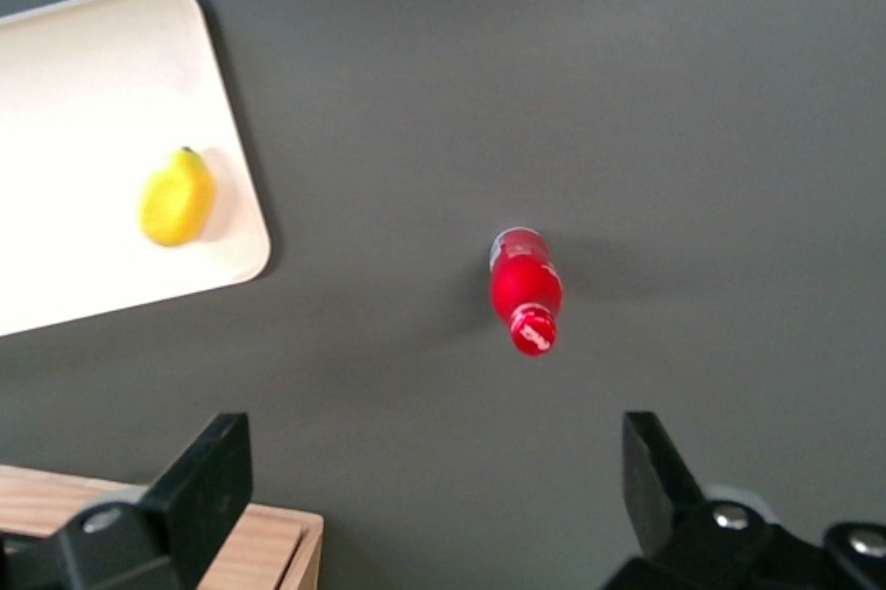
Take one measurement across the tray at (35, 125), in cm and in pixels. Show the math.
Actual size ≈ 26.4 cm
Edges: (39, 9), (107, 311)
Size in pixels = sqrt((107 - 39)^2 + (311 - 9)^2) = 310 px
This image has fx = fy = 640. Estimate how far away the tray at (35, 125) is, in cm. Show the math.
Depth = focal length * actual size / size in pixels = 640 * 26.4 / 310 = 54.5 cm
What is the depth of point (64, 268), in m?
0.560
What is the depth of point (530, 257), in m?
0.452
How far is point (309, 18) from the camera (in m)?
0.521
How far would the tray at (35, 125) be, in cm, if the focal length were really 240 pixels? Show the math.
Depth = focal length * actual size / size in pixels = 240 * 26.4 / 310 = 20.4 cm
